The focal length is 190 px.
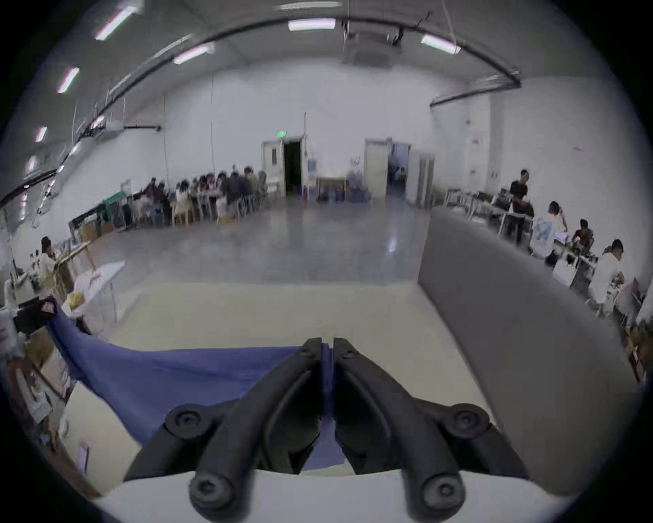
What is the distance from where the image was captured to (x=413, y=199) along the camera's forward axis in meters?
6.034

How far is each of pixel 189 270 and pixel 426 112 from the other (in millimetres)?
8436

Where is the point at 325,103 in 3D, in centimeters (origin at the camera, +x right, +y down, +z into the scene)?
(-2.1, -536.0, 513.2)

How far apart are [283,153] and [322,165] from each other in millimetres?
1465

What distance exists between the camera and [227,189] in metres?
3.965

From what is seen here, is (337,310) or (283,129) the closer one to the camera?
(337,310)

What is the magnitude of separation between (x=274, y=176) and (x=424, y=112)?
6.102m

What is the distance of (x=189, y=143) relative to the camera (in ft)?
17.459

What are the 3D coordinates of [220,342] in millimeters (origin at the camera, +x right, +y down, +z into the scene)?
(-491, 375, 768)

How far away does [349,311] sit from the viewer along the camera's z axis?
98.1 cm

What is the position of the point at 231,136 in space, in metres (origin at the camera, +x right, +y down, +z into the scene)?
(-3.410, -4.522, 5.472)

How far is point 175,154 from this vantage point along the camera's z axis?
5.417 meters

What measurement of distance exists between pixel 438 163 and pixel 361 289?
750.6 cm

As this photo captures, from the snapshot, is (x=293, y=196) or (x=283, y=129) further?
(x=293, y=196)

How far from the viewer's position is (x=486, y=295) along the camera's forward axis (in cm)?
56.3

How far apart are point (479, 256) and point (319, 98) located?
7114 millimetres

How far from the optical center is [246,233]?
12.040 ft

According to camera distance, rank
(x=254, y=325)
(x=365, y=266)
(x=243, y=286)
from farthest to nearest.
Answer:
(x=365, y=266)
(x=243, y=286)
(x=254, y=325)

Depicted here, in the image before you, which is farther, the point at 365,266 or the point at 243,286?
the point at 365,266

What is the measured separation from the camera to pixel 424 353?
713 millimetres

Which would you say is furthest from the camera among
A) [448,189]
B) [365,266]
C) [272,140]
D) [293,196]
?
[293,196]

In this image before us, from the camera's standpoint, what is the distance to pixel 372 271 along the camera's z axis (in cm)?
242.6

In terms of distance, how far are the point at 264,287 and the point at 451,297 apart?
3.455ft
